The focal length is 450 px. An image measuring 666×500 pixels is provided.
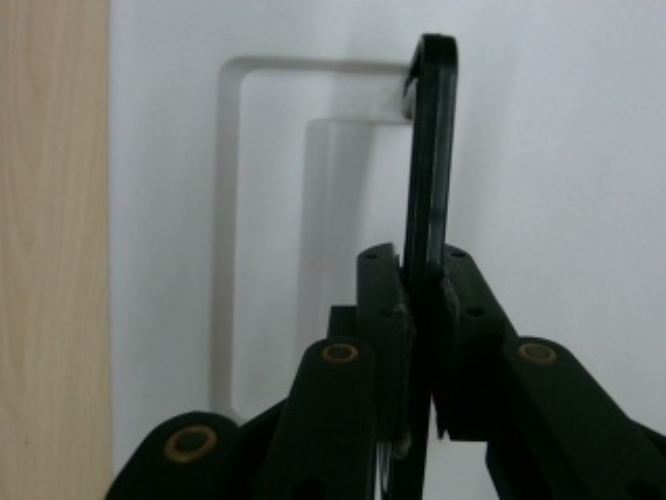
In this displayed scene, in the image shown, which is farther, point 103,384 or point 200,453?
point 103,384

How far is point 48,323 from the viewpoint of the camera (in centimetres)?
31.1

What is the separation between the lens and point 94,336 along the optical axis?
30.7 centimetres

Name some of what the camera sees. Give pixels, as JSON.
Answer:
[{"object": "black handle", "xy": [429, 157]}]

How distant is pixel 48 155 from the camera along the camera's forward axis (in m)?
0.294

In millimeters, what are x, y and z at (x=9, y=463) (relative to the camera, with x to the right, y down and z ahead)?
(-223, 148, 330)

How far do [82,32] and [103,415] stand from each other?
243 mm

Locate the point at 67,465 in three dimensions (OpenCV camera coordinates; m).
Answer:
(-0.181, 0.148, 0.324)

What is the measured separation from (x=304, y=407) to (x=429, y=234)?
0.045 m

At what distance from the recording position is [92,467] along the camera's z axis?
0.321 m

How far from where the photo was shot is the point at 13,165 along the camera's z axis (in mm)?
299

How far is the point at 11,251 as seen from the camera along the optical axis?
12.11 inches

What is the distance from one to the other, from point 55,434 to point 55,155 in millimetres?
187

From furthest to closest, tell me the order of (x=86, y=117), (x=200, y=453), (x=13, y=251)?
(x=13, y=251)
(x=86, y=117)
(x=200, y=453)

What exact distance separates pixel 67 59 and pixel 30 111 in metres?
0.040

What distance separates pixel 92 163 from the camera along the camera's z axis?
0.953 feet

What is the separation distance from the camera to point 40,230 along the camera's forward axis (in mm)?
302

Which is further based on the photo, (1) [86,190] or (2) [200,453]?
(1) [86,190]
